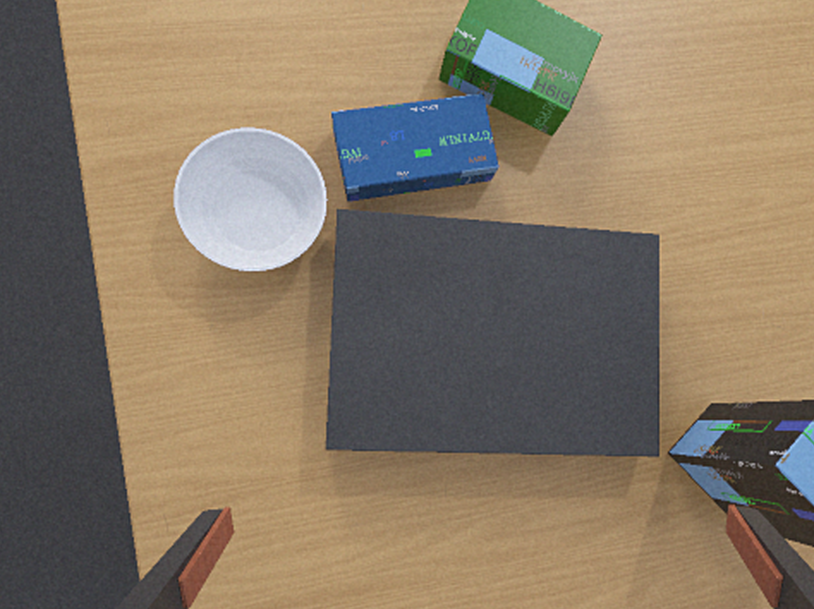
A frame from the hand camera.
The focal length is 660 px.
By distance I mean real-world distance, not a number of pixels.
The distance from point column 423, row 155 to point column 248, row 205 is 11 centimeters.
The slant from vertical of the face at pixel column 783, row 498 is 0°.
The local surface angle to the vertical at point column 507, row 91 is 1°.
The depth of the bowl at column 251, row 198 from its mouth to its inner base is 2 centimeters.
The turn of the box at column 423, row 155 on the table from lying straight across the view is 11°.
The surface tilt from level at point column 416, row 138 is 0°.
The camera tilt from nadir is 11°.
